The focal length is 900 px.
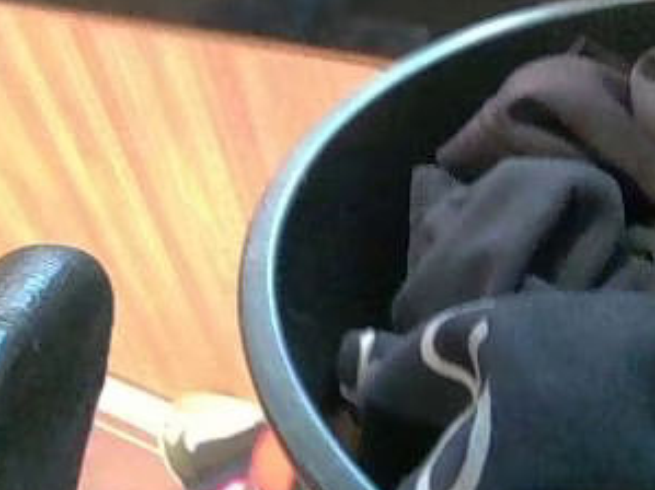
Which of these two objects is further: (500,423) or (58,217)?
(58,217)

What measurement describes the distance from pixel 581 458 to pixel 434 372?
68mm

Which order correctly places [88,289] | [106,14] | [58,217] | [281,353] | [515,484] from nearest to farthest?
[88,289] < [515,484] < [281,353] < [106,14] < [58,217]

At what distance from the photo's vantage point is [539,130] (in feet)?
0.928

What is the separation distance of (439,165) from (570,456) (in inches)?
7.23

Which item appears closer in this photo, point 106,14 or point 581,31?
point 581,31

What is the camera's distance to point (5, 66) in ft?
2.925

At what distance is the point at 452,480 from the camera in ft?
0.480

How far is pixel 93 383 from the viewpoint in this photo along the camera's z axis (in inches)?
3.76

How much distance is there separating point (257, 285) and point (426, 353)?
0.166 feet

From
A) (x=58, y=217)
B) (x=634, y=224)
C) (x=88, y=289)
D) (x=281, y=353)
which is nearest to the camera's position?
(x=88, y=289)

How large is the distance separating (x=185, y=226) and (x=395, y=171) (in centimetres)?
65.1

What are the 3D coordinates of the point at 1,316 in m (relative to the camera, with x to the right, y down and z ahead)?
(-0.029, 0.006, 0.079)

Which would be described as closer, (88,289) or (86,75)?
(88,289)

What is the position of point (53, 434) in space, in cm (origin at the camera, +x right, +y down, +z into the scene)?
(-2.5, 1.7, 8.1)

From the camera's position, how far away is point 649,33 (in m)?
0.324

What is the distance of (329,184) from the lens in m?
0.274

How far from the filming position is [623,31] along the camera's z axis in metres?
0.323

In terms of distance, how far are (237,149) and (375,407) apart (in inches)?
24.00

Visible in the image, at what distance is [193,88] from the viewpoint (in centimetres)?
77.7

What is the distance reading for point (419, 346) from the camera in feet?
0.661

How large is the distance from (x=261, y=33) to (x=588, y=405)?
610 millimetres

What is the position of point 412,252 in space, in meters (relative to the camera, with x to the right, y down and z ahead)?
(0.028, 0.003, 0.292)
